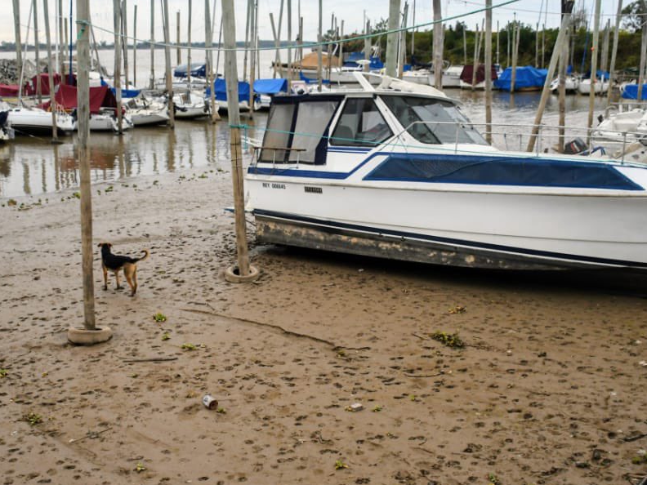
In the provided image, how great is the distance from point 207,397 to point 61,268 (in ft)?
17.8

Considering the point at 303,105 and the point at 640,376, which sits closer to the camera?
the point at 640,376

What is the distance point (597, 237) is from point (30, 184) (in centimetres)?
1611

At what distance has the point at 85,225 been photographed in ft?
23.7

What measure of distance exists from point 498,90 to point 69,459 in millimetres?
54573

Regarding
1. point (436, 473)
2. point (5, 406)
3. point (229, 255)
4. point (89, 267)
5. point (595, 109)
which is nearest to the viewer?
point (436, 473)

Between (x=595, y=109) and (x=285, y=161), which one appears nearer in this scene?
(x=285, y=161)

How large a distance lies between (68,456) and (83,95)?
3523 mm

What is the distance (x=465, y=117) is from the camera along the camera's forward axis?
35.2ft

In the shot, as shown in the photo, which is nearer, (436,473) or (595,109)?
(436,473)

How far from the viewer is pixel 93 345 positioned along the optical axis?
24.4 ft

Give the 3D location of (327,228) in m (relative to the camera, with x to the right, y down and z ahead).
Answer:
(0.05, -0.22, 10.36)

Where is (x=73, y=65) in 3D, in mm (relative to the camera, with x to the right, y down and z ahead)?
(-16543, -11688, 44633)

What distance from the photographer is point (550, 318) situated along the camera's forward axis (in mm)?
8175

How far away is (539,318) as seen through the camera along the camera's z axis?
8.18 m

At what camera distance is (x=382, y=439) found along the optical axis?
18.1ft

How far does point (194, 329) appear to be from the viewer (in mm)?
7906

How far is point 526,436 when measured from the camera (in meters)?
5.54

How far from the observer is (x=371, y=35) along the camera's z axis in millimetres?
8474

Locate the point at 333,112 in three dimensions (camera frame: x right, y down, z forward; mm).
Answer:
(147, -1947, 10322)

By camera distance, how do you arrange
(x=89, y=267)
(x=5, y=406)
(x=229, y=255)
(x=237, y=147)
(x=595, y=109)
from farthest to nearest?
(x=595, y=109)
(x=229, y=255)
(x=237, y=147)
(x=89, y=267)
(x=5, y=406)

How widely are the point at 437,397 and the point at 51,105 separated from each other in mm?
26126

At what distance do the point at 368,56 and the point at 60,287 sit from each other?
1585cm
